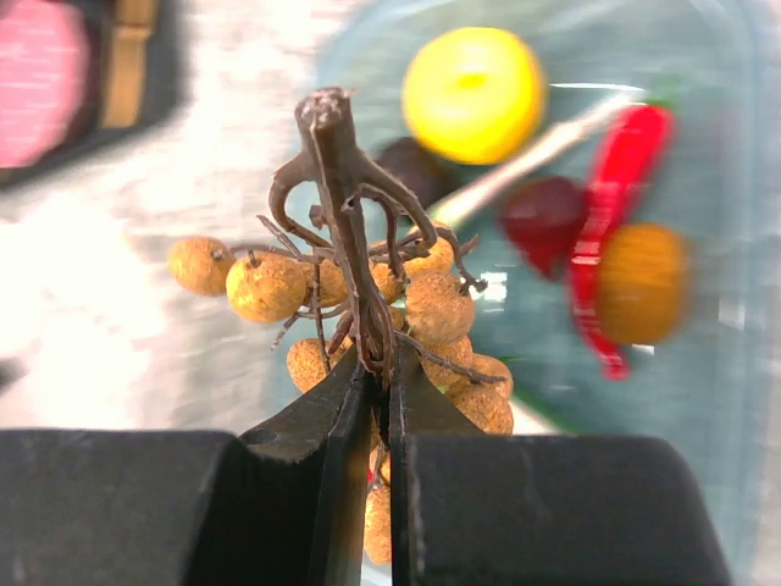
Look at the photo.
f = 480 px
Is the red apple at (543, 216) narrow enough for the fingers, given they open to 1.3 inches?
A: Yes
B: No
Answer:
B
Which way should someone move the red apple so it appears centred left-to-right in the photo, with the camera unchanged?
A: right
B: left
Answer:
B
